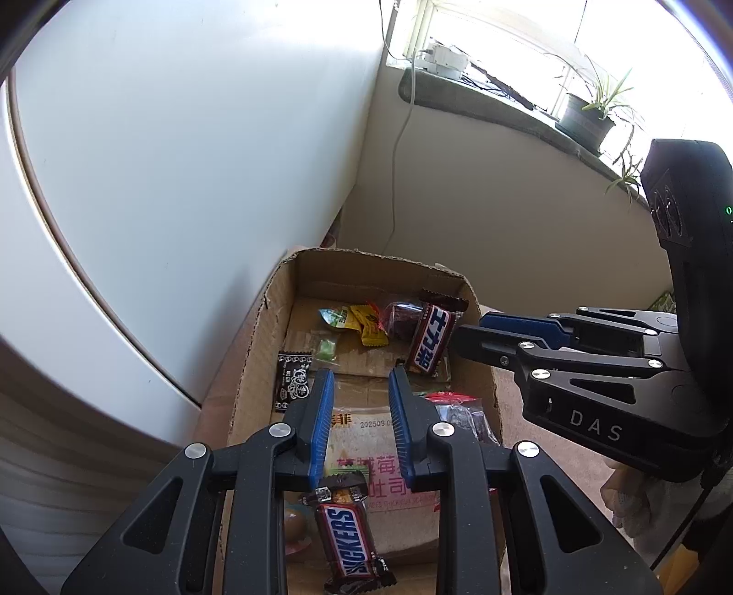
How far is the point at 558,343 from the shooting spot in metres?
0.125

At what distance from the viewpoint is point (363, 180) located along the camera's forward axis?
0.653 metres

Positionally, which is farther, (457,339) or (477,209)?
(477,209)

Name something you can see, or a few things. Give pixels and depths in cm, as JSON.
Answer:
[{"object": "black packet", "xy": [293, 380], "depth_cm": 21.8}]

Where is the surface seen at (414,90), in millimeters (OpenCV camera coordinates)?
(108, -434, 445)

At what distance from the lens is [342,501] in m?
0.130

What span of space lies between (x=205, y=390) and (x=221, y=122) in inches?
8.01

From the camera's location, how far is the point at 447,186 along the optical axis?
0.608 metres

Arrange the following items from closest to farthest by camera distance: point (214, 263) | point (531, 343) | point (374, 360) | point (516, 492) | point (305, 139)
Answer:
point (516, 492)
point (531, 343)
point (214, 263)
point (374, 360)
point (305, 139)

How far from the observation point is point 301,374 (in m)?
0.222

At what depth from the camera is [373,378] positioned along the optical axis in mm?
238

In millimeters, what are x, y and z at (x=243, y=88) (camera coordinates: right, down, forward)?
(-74, -136, 128)

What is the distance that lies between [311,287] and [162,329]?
0.155 m

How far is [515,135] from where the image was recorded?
1.542 ft

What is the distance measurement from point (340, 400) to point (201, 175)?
7.64 inches

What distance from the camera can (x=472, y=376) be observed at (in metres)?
0.216

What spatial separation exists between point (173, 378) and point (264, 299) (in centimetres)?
8.9

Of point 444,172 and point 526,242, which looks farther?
point 526,242
